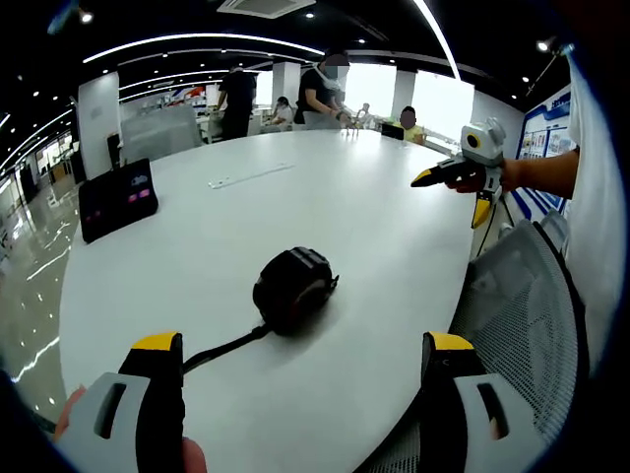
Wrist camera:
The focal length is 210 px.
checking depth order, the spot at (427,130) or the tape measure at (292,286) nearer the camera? tape measure at (292,286)
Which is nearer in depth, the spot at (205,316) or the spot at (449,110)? spot at (205,316)
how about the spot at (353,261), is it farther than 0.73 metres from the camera no
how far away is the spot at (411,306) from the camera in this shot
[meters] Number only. 0.258
